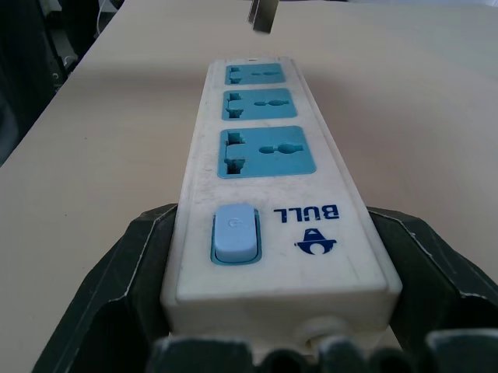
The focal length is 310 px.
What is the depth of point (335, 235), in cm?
7.6
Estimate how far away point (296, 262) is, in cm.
7.1
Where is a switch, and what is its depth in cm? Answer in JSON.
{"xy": [236, 236], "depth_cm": 7.4}
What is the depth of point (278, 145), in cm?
11.2
